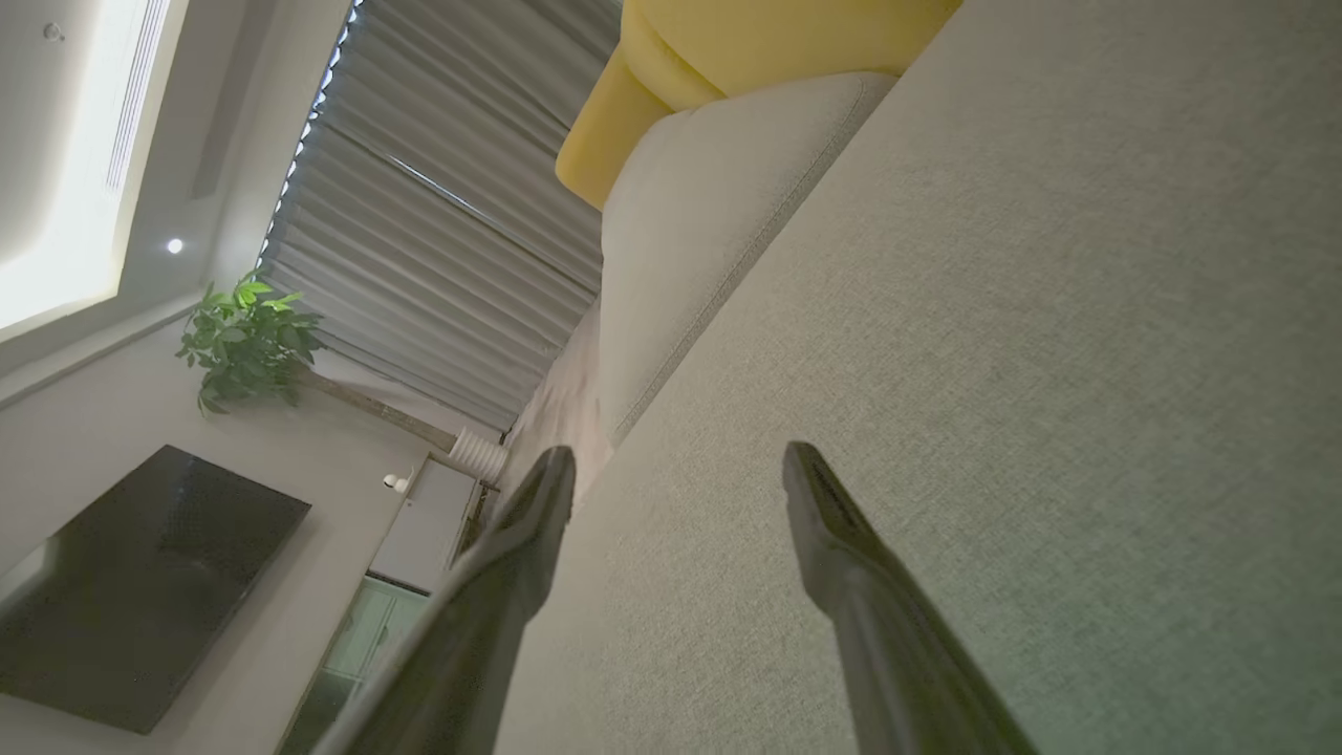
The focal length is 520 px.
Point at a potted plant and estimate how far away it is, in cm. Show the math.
Location: (246, 341)
Edges: (242, 277), (255, 402)
Apparent size = √((255 - 242)² + (402 - 277)²) = 126 px
Physical size ≈ 74.0 cm
Depth = focal length · physical size / apparent size = 520 · 74.0 / 126 = 305.4 cm
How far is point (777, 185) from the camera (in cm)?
55.9
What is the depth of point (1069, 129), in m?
0.20
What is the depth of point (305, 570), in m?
2.48
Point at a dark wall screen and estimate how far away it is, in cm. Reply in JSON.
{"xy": [137, 587], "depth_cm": 191.1}
